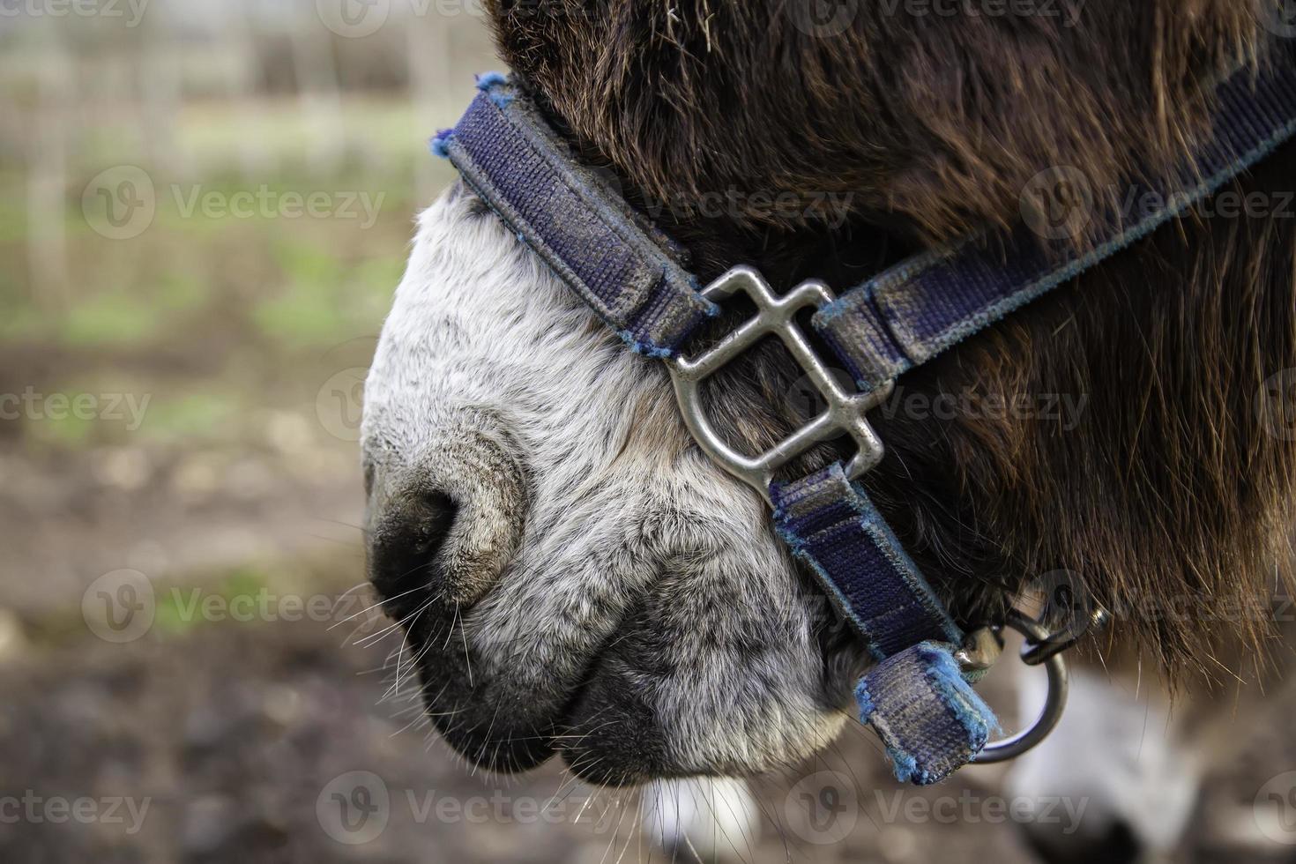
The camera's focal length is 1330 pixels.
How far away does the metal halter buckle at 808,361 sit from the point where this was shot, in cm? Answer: 34.9 cm
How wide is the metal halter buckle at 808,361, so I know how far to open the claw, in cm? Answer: 5.2 cm
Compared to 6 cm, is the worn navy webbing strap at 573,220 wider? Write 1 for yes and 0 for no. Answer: 0
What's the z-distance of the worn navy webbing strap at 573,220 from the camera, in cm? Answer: 36.1 cm
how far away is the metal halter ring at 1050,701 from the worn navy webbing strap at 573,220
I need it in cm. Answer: 20.5 cm
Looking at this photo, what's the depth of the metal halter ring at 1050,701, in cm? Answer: 40.7 cm
